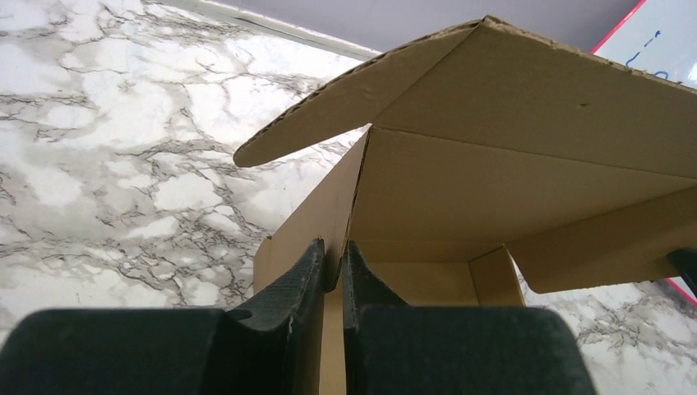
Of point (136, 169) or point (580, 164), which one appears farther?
point (136, 169)

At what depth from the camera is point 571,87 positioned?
0.10 metres

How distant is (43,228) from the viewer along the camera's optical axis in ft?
0.92

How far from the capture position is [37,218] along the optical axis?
28.2cm

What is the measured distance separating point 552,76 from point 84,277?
33.5 cm

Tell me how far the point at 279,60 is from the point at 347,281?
0.42 metres

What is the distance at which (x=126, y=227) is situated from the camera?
11.98 inches

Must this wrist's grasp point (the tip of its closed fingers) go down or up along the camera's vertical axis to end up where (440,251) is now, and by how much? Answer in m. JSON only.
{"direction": "down", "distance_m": 0.028}

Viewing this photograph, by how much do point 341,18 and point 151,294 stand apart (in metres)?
0.43

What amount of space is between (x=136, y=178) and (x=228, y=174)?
3.22 inches

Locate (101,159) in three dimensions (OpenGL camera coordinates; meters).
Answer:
(-0.228, 0.038, -0.320)

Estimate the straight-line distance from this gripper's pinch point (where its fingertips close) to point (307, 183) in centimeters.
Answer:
25.1

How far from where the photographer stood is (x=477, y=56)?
3.48 inches

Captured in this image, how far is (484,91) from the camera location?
4.07 inches

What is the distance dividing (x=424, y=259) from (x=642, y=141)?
0.23 metres

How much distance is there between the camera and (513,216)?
0.26m

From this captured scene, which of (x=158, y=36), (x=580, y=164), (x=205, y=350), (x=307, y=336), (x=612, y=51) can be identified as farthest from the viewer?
(x=612, y=51)

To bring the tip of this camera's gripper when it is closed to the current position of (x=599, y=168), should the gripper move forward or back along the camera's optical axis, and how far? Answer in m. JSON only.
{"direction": "forward", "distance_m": 0.025}

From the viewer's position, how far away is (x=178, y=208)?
32.9 centimetres

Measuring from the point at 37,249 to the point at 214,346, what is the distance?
33.3cm

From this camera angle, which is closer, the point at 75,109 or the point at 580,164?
the point at 580,164

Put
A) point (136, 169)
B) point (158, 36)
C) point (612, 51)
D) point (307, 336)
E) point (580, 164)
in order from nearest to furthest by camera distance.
point (307, 336) → point (580, 164) → point (136, 169) → point (158, 36) → point (612, 51)

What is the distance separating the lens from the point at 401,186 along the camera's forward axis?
6.96 inches

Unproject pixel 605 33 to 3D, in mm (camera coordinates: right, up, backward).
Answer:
(392, 260, -545)

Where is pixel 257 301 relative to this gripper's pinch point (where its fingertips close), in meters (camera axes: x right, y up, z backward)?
(-0.015, -0.005, 0.065)

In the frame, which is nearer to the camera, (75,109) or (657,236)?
(657,236)

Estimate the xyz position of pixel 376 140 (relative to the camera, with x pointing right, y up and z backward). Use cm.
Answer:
(0.9, 2.2, -13.1)
